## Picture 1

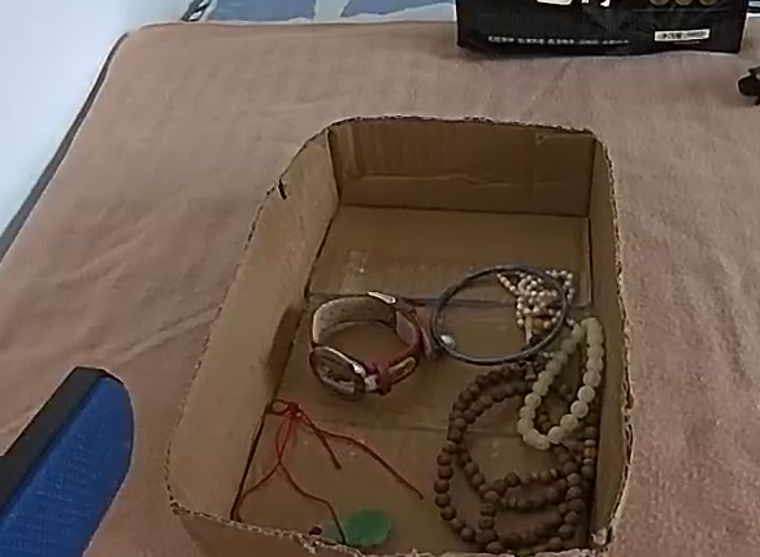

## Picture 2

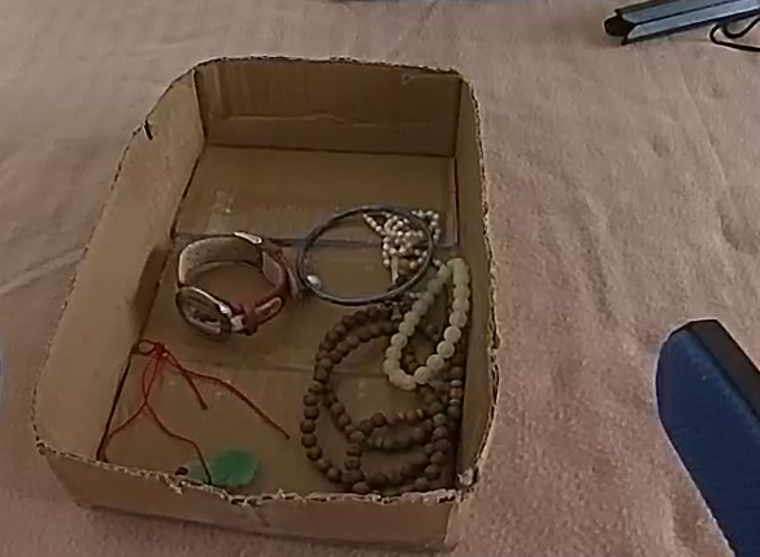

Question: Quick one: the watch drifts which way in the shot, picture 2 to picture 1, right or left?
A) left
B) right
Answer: B

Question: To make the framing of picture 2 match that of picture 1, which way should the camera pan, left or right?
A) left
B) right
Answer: A

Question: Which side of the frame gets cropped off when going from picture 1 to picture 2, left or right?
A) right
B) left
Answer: B

